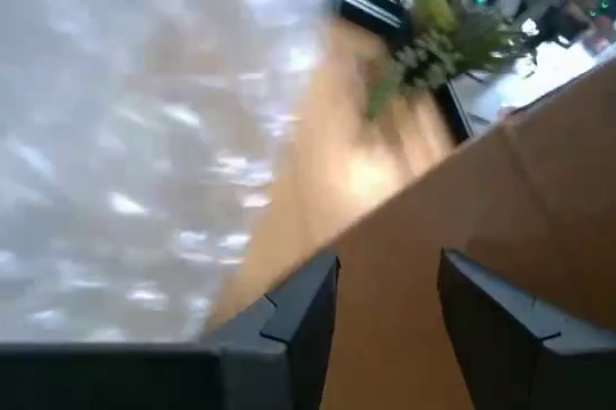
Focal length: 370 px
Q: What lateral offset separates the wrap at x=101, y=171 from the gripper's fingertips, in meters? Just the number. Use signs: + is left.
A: +0.139
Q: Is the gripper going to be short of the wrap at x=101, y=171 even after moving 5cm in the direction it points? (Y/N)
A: Y
